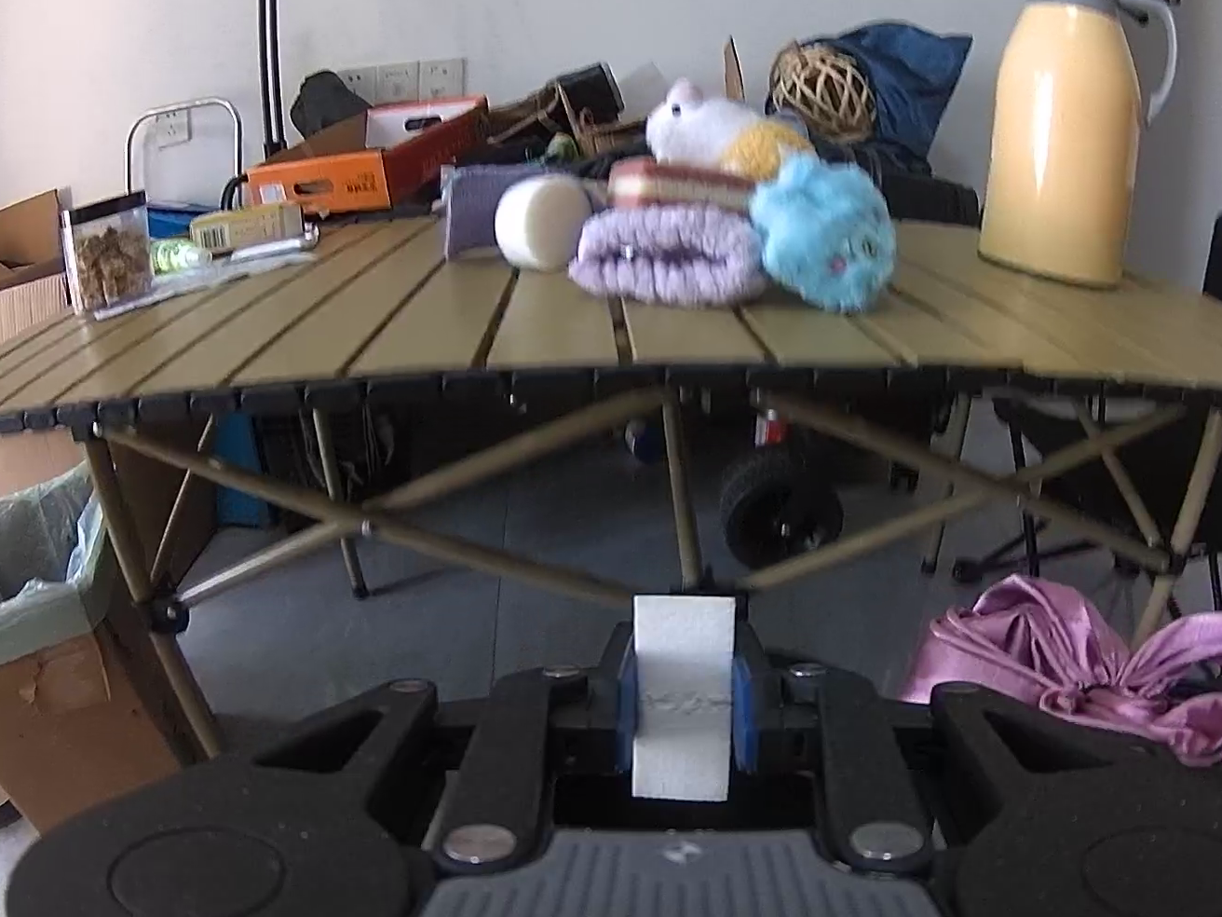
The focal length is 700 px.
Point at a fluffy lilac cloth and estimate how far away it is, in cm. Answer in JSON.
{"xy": [692, 256], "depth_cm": 34.6}
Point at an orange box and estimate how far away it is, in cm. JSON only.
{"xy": [366, 163], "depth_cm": 70.1}
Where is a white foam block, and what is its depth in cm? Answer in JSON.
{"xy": [682, 635], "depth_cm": 12.7}
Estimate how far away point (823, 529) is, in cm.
94.4
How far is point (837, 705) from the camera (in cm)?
8.8
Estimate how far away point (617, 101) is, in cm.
105.6
